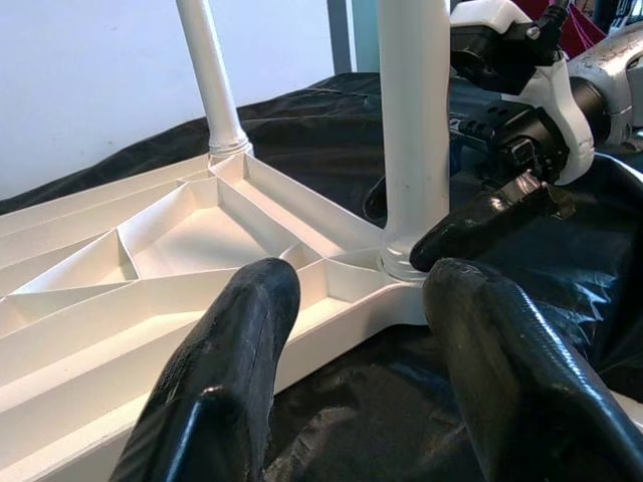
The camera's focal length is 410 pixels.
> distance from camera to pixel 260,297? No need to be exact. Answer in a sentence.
Pixel 260,297 sits about 77 millimetres away.
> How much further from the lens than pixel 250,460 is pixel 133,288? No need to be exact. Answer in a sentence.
It's 177 millimetres deeper.
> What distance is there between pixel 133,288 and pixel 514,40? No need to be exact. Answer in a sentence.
They're about 241 millimetres apart.
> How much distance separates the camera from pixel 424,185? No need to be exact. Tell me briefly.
Maybe 214 millimetres.
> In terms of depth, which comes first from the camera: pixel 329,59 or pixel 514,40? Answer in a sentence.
Pixel 514,40 is closer to the camera.
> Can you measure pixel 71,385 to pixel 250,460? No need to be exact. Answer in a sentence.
It's about 158 millimetres.
